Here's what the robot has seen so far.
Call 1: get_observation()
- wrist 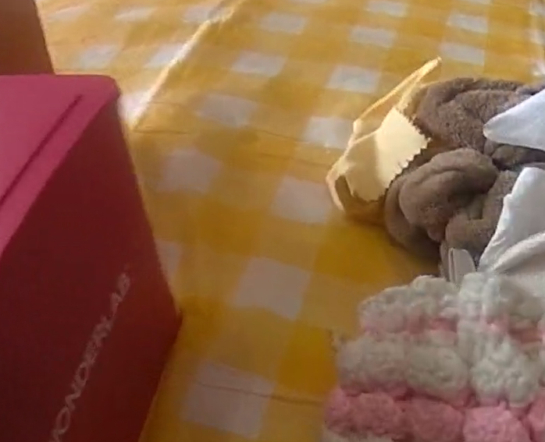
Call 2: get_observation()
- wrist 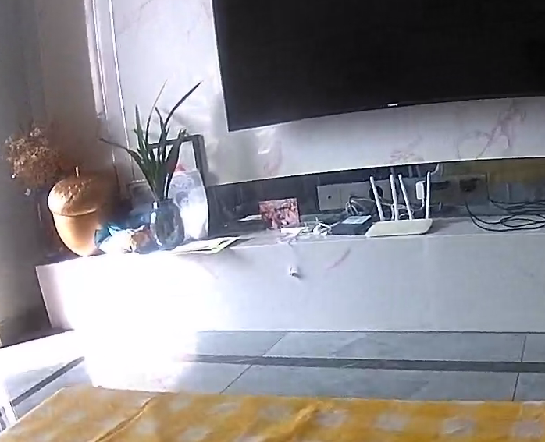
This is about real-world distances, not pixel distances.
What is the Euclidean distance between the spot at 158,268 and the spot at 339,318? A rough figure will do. 0.69 m
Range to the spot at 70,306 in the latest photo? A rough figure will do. 2.31 m
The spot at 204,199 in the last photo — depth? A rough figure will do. 2.15 m
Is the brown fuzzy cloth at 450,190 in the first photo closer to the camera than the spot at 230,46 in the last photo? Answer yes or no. Yes
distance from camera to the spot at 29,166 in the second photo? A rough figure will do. 2.24 m
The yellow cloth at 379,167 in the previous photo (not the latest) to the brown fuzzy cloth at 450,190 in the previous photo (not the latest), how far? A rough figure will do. 0.05 m
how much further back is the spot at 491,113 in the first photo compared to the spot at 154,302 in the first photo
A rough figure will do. 0.04 m
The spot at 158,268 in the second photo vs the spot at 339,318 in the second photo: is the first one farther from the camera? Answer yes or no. Yes
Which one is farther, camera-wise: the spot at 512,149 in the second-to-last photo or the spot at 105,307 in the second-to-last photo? The spot at 512,149 in the second-to-last photo
